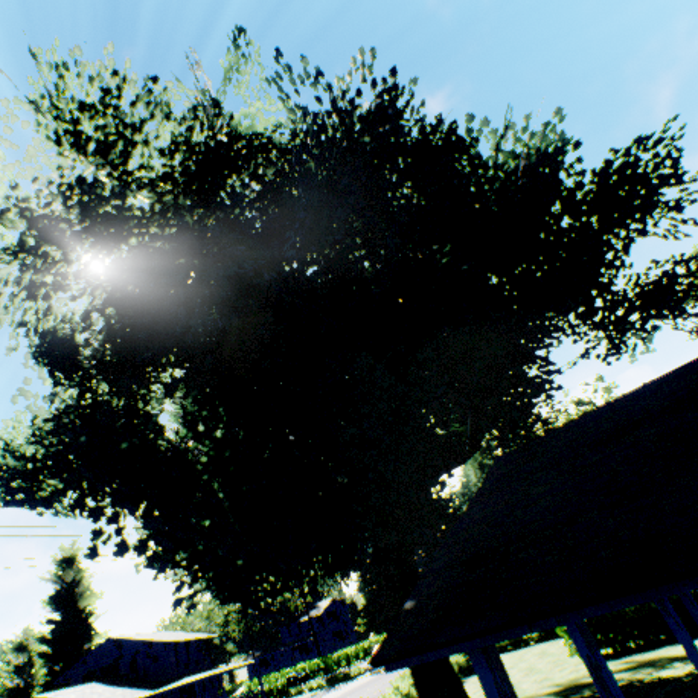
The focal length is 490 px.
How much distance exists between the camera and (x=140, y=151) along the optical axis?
14712mm

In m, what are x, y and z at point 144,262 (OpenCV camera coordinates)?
(-5.30, -2.22, 12.08)

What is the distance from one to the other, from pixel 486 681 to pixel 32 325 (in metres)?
13.7

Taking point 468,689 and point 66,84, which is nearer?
point 66,84

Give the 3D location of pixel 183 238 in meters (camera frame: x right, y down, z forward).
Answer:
(-3.92, -2.59, 11.15)

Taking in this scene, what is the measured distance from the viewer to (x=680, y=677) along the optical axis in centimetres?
1531

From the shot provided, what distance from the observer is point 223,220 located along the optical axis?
13073 millimetres

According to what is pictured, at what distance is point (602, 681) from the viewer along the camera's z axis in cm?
579

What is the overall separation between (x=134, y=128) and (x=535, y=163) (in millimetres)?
13076

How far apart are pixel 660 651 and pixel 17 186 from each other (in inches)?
1033

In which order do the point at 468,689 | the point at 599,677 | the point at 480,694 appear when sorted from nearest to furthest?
the point at 599,677, the point at 480,694, the point at 468,689

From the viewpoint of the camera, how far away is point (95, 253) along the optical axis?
15803mm

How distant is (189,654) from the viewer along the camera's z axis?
46488mm

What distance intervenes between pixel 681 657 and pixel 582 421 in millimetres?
14871

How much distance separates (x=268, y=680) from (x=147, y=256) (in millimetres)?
78257

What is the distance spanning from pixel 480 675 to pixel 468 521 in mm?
2470

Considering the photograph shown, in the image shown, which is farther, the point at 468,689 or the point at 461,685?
the point at 468,689

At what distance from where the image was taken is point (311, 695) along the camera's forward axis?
45599 mm

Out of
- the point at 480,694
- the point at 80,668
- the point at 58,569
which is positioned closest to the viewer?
the point at 480,694

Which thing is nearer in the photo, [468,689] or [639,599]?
[639,599]

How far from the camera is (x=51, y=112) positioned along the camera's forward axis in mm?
14231

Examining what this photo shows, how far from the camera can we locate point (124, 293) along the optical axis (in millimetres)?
11936

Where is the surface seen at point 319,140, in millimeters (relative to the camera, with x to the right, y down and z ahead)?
(-997, -6325, 15044)
